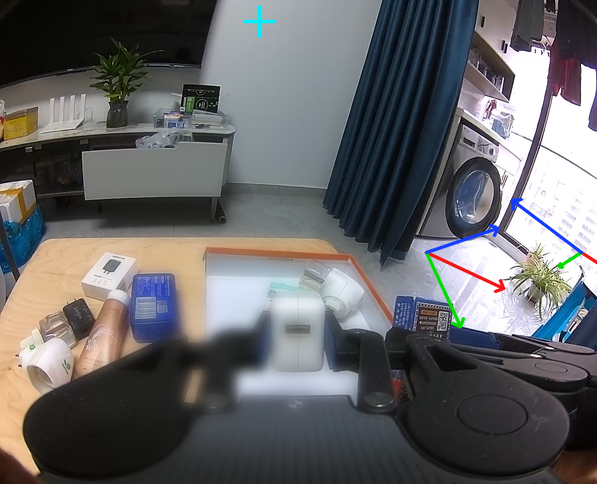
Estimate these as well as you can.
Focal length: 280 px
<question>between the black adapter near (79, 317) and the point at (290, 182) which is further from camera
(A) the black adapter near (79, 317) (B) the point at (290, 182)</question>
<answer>B</answer>
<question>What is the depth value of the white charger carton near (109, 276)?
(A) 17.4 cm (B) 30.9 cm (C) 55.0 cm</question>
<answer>B</answer>
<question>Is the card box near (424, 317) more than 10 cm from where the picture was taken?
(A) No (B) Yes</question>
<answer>B</answer>
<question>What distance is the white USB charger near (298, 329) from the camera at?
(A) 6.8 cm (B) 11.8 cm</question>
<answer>B</answer>
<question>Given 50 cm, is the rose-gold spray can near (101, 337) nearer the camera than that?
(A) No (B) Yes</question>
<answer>B</answer>
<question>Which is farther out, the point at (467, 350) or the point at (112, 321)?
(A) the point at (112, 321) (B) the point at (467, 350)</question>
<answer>A</answer>
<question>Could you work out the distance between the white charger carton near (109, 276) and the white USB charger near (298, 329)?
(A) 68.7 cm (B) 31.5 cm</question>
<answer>B</answer>
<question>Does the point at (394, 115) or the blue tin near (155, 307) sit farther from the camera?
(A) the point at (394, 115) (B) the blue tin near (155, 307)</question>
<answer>A</answer>
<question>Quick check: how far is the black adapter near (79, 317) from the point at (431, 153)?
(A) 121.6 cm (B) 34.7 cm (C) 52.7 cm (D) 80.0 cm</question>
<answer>A</answer>
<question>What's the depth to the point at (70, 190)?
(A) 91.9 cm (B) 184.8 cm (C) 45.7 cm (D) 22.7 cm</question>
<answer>A</answer>
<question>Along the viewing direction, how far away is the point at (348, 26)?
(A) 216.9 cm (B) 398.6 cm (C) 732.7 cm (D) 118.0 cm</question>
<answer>D</answer>
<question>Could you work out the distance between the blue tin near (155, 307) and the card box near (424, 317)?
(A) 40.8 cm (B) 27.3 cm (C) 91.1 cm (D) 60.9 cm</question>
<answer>B</answer>
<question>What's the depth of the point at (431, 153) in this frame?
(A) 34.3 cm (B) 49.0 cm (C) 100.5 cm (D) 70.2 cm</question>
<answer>C</answer>
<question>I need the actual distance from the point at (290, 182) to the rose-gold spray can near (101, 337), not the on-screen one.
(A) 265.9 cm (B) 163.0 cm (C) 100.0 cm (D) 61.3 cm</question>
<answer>B</answer>
